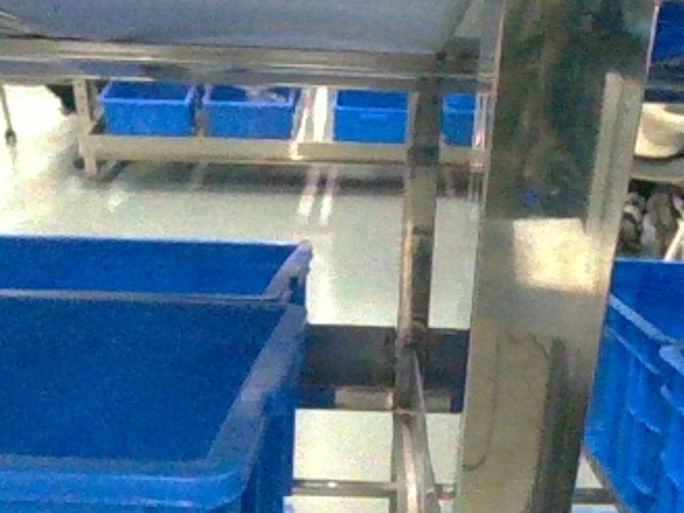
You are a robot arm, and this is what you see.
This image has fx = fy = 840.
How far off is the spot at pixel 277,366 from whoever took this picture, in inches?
approx. 20.8 inches

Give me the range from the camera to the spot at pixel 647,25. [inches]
approx. 8.4 inches

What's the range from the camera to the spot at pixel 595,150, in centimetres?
approx. 21.5 centimetres

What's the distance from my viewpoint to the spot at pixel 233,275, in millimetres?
approx. 1034 millimetres

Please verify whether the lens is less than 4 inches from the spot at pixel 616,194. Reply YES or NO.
NO

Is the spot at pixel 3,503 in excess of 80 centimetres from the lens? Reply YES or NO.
NO

